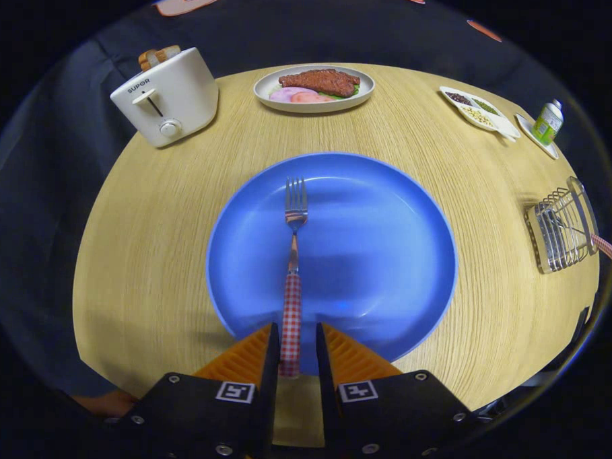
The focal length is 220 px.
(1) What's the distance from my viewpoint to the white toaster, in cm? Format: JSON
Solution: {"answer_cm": 20.5}
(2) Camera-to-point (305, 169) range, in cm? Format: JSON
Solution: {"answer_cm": 20.7}
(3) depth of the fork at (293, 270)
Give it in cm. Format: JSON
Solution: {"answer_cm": 15.7}
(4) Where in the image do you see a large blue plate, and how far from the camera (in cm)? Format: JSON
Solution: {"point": [373, 256], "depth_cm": 18.1}
